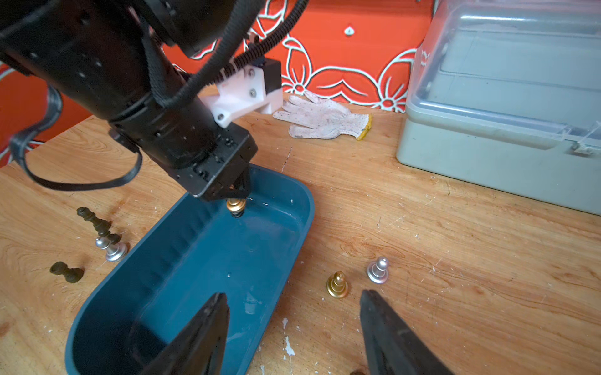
Question: Which direction, left or right, do you sweep the glove seen at <321, 119> to get it farther from the gripper, as the camera sees it?
Answer: right

Question: Which half of the picture (left or right) would you mask so that the part of the grey lidded box seen at <501, 130> stays visible?
Answer: left

Question: A gripper starting at the camera moves straight at a fixed speed. Which of the gold pawn seen at <337, 285> or the glove seen at <321, 119> takes less time to reach?
Answer: the gold pawn

